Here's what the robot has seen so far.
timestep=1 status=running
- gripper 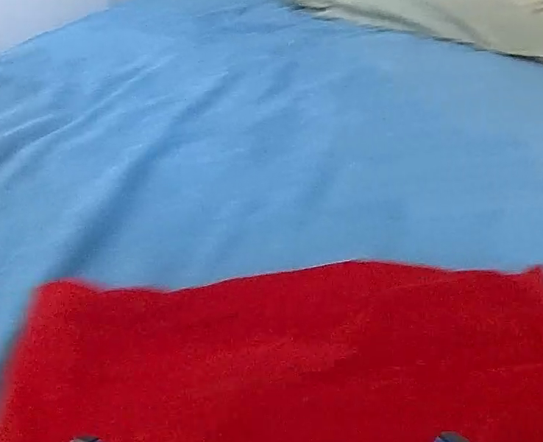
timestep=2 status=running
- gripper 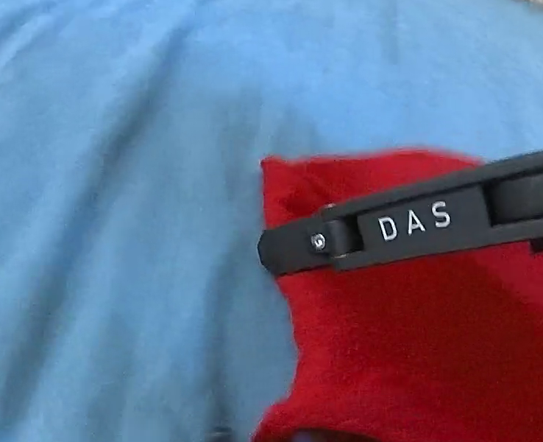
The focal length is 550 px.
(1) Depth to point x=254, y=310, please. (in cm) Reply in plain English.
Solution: The depth is 20.1 centimetres.
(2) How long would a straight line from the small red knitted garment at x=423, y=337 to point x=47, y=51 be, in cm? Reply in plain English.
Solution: They're about 27.7 centimetres apart.
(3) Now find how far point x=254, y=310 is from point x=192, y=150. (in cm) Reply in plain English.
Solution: That's roughly 10.0 centimetres.
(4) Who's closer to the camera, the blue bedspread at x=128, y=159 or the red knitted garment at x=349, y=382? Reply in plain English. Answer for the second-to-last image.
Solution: the red knitted garment
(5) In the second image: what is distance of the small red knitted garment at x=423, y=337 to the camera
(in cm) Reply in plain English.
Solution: About 18.6 centimetres from the camera.
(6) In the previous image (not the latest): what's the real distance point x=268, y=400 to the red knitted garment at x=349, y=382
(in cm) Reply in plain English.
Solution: My estimate is 3.8 centimetres.
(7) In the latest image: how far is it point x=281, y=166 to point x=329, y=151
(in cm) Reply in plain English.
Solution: They're about 4.8 centimetres apart.
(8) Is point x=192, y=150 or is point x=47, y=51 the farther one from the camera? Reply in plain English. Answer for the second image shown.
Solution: Point x=47, y=51 is further away.
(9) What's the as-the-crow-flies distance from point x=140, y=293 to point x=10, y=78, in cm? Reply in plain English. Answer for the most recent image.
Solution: 17.5 centimetres
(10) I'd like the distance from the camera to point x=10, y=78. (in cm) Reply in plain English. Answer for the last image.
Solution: 28.4 centimetres.
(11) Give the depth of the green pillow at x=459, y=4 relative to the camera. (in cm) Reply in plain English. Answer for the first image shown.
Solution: Somewhere near 89.8 centimetres.
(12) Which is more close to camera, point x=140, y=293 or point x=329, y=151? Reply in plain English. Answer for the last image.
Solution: point x=140, y=293
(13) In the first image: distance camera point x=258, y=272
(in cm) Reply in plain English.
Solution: About 29.5 centimetres from the camera.
